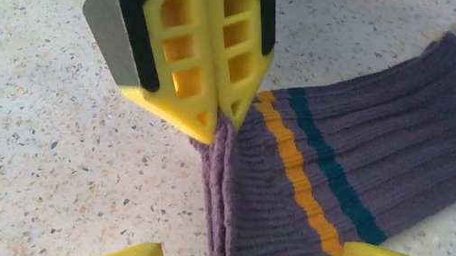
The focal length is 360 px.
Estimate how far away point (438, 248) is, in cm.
16.0
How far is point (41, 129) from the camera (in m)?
0.22
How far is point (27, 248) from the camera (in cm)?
18.0
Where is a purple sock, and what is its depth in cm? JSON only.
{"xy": [329, 166], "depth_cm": 17.9}
